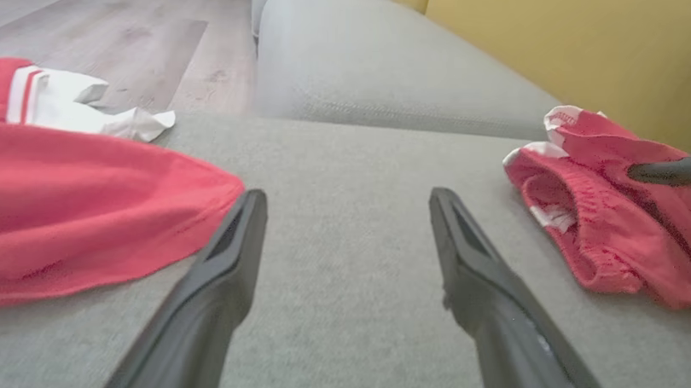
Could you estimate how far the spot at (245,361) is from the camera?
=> 0.183 m from the camera.
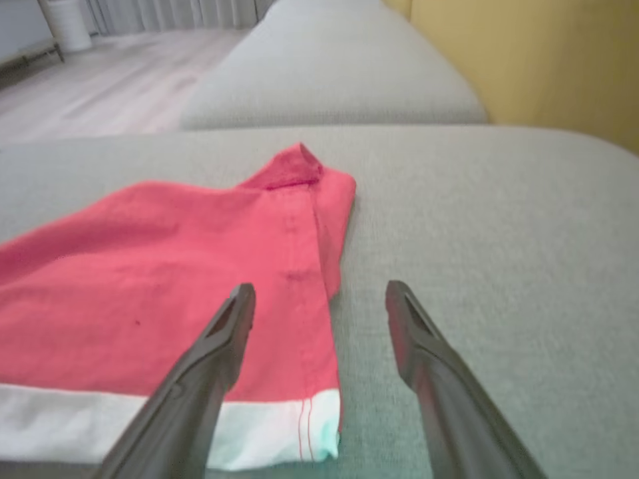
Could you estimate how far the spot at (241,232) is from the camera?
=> 0.199 m from the camera.
